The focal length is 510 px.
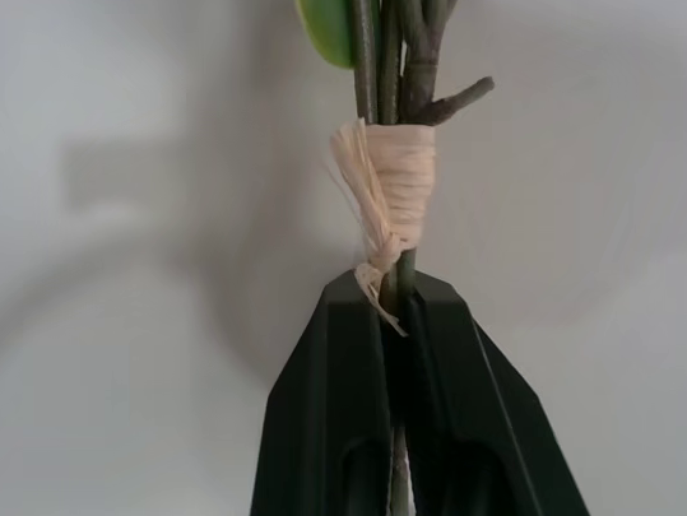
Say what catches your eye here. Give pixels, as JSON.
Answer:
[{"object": "pale raffia tie", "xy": [386, 181]}]

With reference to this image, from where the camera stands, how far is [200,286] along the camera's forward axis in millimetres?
111

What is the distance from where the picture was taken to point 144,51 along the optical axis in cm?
10.2

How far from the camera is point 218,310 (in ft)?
0.36

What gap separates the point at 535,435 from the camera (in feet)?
0.21

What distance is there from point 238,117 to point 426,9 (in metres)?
0.04

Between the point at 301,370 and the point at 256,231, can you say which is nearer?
the point at 301,370

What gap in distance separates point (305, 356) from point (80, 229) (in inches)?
2.67

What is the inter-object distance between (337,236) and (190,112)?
0.130 ft

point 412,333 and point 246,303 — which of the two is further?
point 246,303

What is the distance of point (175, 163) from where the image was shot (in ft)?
0.35

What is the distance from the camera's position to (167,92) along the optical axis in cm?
10.4

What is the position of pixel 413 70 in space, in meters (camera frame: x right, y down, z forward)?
(0.011, -0.030, 0.079)

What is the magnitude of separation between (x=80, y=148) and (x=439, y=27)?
0.252 ft

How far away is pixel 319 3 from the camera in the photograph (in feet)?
0.25

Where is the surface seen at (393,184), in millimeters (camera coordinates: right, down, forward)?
(8, -12, 81)

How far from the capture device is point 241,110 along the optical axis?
10.3cm
